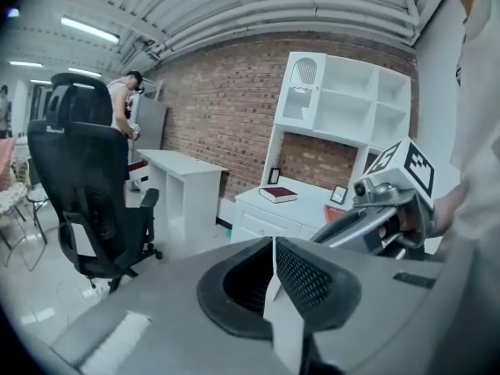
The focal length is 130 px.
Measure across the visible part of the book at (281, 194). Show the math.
Real size ≈ 24.1 cm
Endpoints: (261, 194), (296, 194)
Size in the image = 296 − 261 = 35 px
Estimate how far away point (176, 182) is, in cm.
119.1
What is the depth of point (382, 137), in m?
0.93
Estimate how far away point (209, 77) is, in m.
1.57
